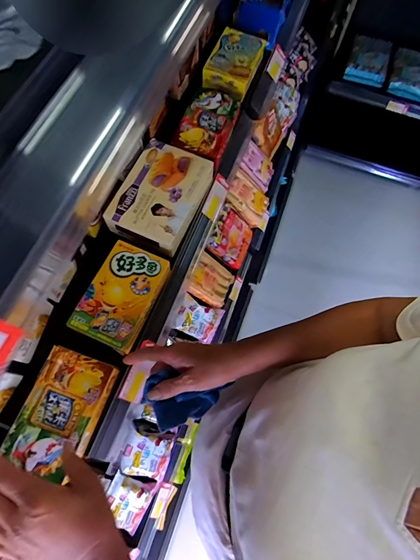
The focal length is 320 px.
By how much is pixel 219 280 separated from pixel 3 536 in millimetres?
857

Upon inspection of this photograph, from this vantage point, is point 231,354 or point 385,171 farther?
point 385,171

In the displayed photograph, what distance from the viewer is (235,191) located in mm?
1155

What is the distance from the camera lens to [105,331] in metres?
0.46

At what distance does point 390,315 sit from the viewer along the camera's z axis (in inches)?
15.78

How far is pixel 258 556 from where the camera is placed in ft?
0.85

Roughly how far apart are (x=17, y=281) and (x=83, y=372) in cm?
34.6

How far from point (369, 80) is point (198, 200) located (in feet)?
5.16

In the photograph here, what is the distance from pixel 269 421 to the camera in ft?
1.19

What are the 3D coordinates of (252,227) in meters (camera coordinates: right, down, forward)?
(0.164, -0.199, 1.238)

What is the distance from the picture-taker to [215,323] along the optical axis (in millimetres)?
1095

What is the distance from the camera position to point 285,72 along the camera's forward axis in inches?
58.11

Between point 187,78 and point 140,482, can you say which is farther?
point 140,482

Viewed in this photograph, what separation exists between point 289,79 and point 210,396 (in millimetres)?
1549

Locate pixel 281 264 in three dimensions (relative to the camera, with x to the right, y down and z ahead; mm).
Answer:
(494, -111, 2254)

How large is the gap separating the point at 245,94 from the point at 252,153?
59.5cm

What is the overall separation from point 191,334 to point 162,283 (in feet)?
1.85

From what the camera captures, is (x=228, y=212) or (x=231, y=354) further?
(x=228, y=212)

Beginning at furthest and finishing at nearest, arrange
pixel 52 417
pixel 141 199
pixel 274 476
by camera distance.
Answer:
pixel 141 199
pixel 52 417
pixel 274 476

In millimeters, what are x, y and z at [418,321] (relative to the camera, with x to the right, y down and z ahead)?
(194, 39, 301)

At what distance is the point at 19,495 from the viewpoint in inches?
11.94

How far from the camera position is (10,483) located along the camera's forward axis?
312 mm

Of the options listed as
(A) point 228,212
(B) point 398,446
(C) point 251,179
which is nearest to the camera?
(B) point 398,446
